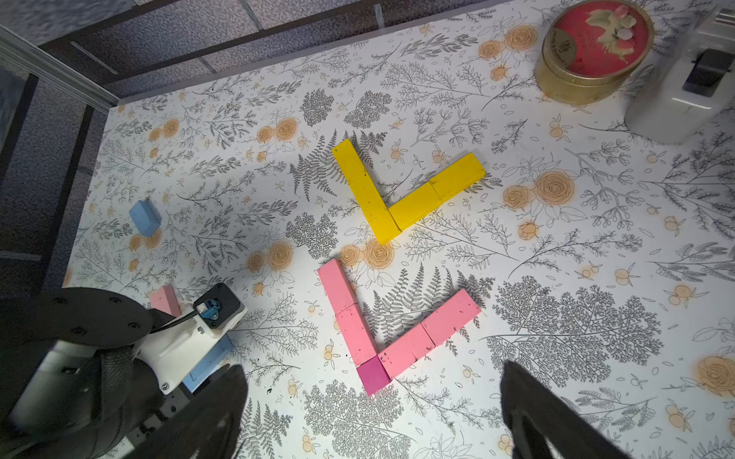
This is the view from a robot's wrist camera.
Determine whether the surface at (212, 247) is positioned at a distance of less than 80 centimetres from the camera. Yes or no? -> Yes
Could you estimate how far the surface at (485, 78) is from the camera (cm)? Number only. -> 35.3
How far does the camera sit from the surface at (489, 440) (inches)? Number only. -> 10.3
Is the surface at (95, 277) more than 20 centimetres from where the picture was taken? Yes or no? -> Yes
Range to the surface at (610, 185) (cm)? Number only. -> 28.5
